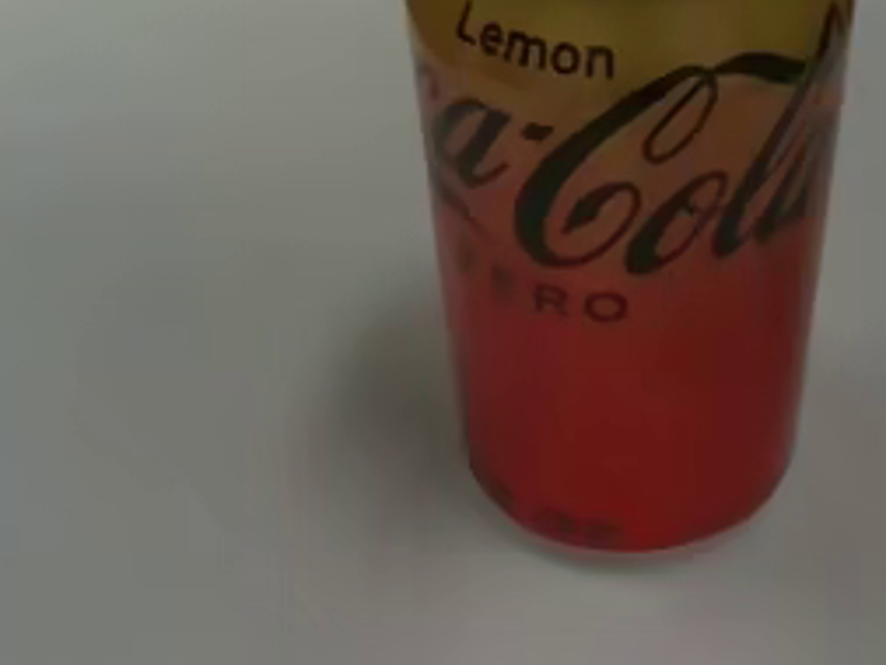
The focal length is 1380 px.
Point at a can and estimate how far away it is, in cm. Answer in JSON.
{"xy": [628, 68], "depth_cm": 17.8}
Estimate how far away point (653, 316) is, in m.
0.207
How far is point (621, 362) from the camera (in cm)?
21.4
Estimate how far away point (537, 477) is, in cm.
24.2
